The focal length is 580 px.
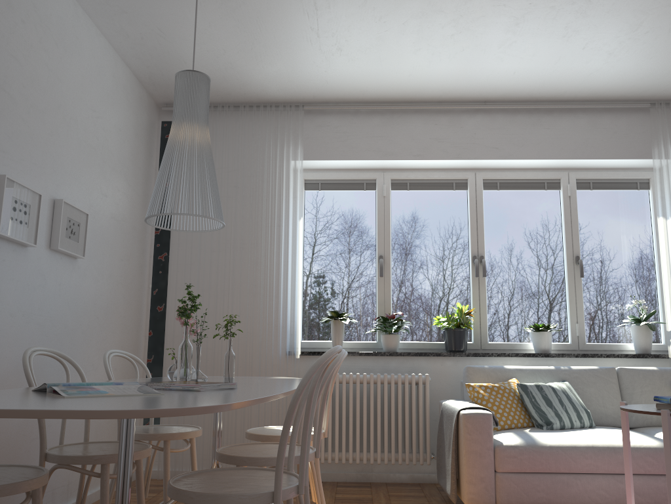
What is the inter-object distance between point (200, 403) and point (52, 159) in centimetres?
228

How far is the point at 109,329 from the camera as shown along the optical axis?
383 centimetres

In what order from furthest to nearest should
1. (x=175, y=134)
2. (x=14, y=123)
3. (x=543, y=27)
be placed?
(x=543, y=27), (x=14, y=123), (x=175, y=134)

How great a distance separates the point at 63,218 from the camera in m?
3.14

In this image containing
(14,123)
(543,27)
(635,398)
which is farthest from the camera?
(635,398)

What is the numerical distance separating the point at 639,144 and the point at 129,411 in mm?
4588

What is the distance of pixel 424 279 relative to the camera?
4723 mm

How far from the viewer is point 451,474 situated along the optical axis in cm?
326

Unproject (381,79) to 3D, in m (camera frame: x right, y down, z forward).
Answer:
(0.34, -1.34, 4.28)

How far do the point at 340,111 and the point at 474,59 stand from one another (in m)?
1.19

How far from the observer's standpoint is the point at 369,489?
156 inches

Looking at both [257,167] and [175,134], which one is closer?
[175,134]

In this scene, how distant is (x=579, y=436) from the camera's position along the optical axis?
3.29 m

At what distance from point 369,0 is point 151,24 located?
1360 millimetres

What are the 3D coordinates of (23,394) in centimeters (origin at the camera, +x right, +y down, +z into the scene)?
(-88, 37, 164)

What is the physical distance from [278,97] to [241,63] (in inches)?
22.1

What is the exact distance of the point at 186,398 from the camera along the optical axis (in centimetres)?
154

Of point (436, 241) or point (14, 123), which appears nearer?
point (14, 123)

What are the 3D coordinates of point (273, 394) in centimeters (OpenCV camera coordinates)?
(-19, 39, 174)

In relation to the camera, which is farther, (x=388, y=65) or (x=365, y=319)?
(x=365, y=319)

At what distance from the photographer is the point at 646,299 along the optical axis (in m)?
4.64

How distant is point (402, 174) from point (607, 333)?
81.4 inches

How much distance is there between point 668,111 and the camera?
14.9ft
